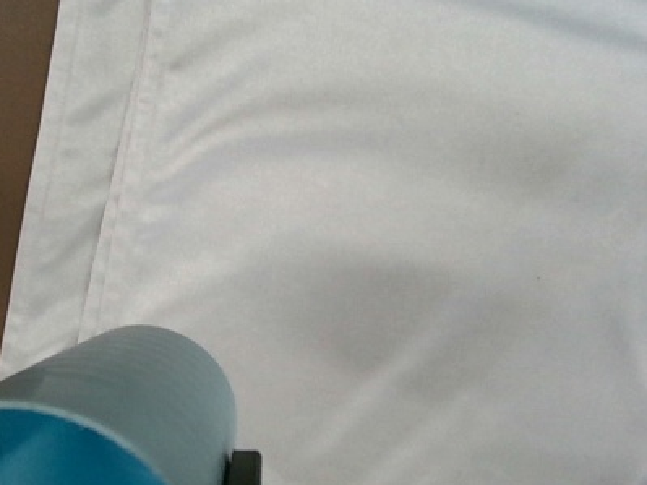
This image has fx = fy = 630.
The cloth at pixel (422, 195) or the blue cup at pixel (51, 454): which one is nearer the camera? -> blue cup
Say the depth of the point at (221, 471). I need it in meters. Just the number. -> 0.15
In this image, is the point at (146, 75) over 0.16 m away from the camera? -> Yes.
